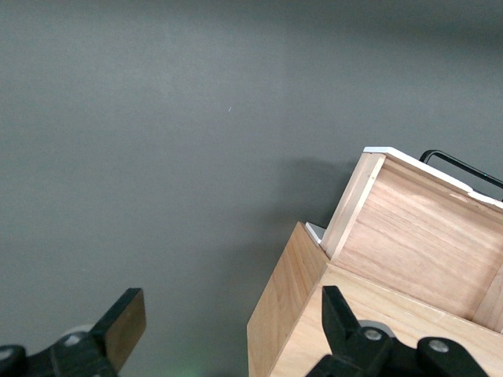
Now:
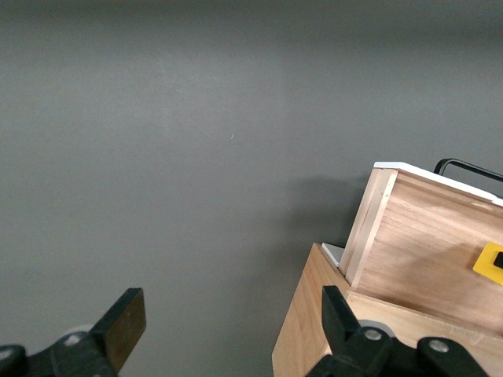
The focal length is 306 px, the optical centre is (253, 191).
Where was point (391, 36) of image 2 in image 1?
[394, 27]
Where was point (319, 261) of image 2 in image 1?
[302, 238]
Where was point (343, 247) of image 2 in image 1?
[325, 227]
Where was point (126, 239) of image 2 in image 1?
[115, 201]
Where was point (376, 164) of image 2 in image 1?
[365, 149]
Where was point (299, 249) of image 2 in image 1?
[284, 226]
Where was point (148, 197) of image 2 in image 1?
[141, 161]
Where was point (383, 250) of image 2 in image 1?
[363, 231]
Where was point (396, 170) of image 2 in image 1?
[384, 155]
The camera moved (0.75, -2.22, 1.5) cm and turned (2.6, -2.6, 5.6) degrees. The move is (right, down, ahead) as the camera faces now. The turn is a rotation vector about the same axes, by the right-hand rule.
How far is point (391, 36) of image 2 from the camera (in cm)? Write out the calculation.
In image 1: (394, 27)
Lens distortion: small
Corrected for the turn = (394, 27) rotated by (-2.6, 2.6, -5.6) degrees = (391, 28)
Disparity in y = 28 - 36 = -8 px, too small to triangulate
Depth ~ 53.4 cm
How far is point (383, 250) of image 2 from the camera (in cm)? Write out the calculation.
In image 1: (363, 231)
Lens distortion: small
Corrected for the turn = (363, 231) rotated by (-2.6, 2.6, -5.6) degrees = (384, 234)
Disparity in y = 234 - 250 = -16 px
Pixels from centre = 234 - 191 = 43 px
Depth = (focal length * move down - pixels from centre * move ahead) / disparity = (306 * (-2.22) - 43 * 1.5) / (-16) = (-679.32 - 64.5) / (-16) = -743.82 / (-16) = 46.5 cm
